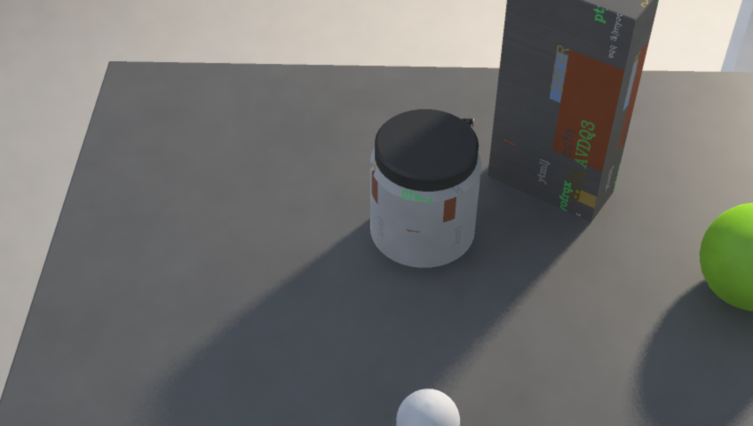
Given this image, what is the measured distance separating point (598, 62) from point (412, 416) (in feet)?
0.872

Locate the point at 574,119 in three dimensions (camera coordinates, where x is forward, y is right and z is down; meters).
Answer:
(0.745, 0.141, -0.067)

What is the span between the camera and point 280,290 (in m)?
0.754

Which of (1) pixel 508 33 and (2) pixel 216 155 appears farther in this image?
(2) pixel 216 155

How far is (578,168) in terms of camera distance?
0.773 meters

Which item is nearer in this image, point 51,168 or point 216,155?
point 216,155

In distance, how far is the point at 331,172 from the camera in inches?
33.01

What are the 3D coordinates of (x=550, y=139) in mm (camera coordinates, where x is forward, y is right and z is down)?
(771, 128, -54)

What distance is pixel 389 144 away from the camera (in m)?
0.722

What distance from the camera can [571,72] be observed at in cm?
72.0

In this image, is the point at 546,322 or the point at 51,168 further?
the point at 51,168

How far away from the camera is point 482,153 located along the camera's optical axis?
0.854m

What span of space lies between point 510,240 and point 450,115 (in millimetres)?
111

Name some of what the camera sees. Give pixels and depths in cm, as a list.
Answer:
- jar (424, 187): 70.6 cm

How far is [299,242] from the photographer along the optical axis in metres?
0.786

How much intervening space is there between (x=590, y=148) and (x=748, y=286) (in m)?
0.144

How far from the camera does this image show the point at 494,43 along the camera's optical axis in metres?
2.011

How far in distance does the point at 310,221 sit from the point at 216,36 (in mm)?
1296
